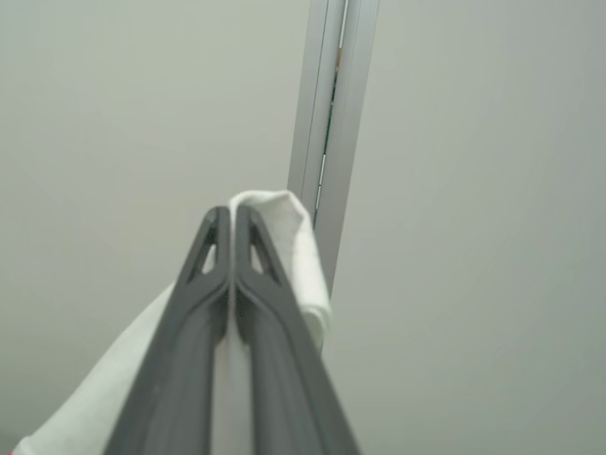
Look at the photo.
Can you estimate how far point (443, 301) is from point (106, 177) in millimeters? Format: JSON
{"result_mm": 469}
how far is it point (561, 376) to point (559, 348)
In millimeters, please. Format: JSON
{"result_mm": 32}
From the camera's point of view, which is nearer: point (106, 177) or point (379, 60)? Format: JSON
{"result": "point (379, 60)"}
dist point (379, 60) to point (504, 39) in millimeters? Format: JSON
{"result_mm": 128}
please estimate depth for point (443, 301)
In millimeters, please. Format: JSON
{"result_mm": 515}
